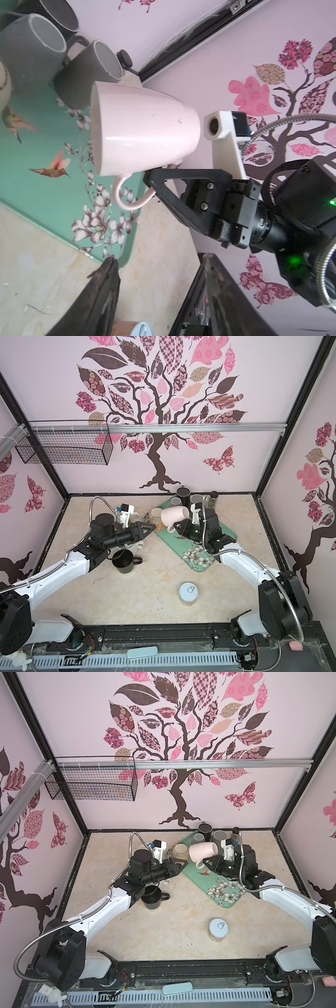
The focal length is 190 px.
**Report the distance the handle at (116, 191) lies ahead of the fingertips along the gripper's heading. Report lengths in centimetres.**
The remaining forward travel before the fingers are even with the handle at (116, 191) is 8.8 cm.

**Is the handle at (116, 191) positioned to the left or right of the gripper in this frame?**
To bring the tool in line with the handle at (116, 191), nudge it left.

